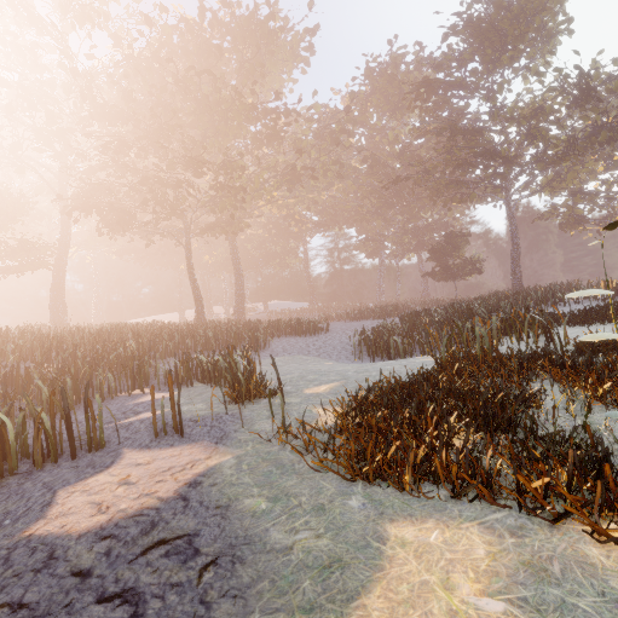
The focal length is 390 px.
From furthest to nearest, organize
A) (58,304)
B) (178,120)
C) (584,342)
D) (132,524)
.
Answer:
(58,304), (178,120), (584,342), (132,524)

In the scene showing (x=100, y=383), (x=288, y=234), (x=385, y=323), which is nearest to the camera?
(x=100, y=383)

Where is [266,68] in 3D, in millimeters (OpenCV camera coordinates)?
(-4778, -26443, 41059)

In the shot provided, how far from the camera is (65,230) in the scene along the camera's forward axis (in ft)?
116

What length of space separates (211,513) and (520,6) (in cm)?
4115

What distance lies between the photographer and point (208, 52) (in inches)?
1338

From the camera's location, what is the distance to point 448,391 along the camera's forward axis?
6.53 meters

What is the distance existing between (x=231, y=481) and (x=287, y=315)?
2021 inches

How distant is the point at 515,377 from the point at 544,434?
5.90ft

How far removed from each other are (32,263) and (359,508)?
130 ft

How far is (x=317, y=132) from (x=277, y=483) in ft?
135

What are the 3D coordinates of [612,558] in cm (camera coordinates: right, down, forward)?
(206, 170, 290)

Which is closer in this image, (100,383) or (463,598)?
(463,598)

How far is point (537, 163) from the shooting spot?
32.7m

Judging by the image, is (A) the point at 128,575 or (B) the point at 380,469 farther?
(B) the point at 380,469

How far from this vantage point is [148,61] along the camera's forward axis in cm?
3169

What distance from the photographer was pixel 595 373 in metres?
6.74

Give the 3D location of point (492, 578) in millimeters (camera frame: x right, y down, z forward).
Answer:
(1211, 1794, 2770)

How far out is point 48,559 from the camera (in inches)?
136

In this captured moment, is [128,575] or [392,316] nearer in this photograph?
[128,575]

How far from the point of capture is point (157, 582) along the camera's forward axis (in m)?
2.99

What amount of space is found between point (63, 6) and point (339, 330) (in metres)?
29.8

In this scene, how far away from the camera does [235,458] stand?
212 inches
